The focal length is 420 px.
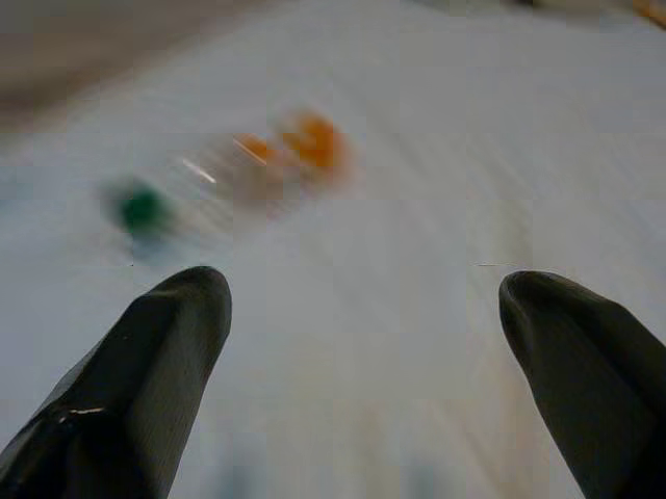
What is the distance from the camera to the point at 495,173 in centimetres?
40.5

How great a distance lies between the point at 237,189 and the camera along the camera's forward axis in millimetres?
350

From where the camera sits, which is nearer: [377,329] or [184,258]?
[377,329]

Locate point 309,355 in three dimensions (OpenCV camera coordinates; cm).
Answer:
(-1.3, 6.4, 24.2)

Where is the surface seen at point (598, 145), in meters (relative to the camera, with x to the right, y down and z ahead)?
(0.301, -0.112, 0.469)

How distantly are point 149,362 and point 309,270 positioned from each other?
227 mm

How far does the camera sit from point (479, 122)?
19.29 inches

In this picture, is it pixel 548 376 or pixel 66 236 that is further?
pixel 66 236

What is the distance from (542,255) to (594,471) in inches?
10.84

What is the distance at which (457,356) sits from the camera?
248 mm

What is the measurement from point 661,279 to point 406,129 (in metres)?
0.269

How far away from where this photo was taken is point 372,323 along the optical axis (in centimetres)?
26.1

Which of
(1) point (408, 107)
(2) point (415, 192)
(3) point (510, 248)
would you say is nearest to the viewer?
(3) point (510, 248)

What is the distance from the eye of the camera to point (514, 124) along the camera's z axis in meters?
0.493

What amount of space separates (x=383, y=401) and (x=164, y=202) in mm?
225

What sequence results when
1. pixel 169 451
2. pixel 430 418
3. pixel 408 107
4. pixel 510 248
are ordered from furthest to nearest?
1. pixel 408 107
2. pixel 510 248
3. pixel 430 418
4. pixel 169 451

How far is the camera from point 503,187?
38.5 centimetres

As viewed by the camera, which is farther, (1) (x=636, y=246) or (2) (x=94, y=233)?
(1) (x=636, y=246)

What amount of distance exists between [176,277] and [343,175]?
0.298 m

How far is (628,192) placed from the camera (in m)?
0.397

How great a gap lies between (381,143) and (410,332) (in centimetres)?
23.1

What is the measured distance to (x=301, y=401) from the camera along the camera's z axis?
0.223 metres

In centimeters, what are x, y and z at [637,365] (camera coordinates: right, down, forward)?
(4.6, 1.8, 6.2)
